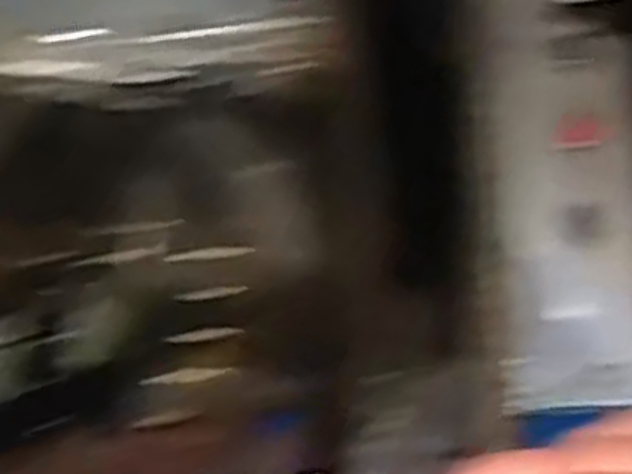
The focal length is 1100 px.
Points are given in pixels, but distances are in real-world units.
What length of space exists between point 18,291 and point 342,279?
0.378 metres

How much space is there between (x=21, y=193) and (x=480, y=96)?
1.642 ft

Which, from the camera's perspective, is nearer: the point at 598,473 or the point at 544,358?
the point at 598,473

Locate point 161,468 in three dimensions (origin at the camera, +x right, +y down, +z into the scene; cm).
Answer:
(-13.6, 20.5, 98.1)

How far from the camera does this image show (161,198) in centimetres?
117.6

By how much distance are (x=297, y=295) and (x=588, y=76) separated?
416 millimetres

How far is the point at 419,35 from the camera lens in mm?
1120

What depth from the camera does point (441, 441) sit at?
124.6 cm

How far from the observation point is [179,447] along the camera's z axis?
0.971 meters

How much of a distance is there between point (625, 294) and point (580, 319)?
0.167 ft

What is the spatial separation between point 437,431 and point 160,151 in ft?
1.762

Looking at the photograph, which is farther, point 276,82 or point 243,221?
point 243,221

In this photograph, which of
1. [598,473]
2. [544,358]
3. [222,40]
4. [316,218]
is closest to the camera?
[598,473]

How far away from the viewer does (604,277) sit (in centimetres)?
102.6

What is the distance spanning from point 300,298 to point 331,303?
47 mm

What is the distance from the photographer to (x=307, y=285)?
127.5 cm

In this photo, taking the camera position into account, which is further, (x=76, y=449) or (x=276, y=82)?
(x=76, y=449)

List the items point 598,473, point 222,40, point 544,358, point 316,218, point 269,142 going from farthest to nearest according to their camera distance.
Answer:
point 316,218, point 544,358, point 269,142, point 222,40, point 598,473

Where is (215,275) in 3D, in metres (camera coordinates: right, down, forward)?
(-0.113, 0.043, 1.239)

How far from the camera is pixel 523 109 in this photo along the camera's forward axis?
1227 millimetres

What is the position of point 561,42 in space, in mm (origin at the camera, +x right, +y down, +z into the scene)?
(254, -201, 1124)

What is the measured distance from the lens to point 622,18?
106.9 cm

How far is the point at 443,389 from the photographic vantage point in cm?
125.9
